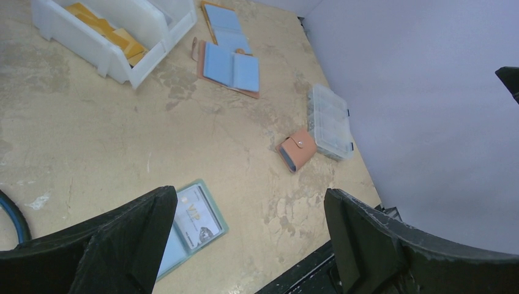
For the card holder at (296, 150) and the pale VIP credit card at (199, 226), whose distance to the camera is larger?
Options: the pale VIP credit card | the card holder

the card holder

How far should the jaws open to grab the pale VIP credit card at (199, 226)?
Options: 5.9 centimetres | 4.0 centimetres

5.9 centimetres

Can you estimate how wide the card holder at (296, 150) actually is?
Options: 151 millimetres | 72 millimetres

72 millimetres

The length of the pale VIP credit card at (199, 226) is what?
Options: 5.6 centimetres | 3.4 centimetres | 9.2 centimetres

9.2 centimetres

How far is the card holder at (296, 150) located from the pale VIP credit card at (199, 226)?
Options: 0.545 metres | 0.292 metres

0.292 metres

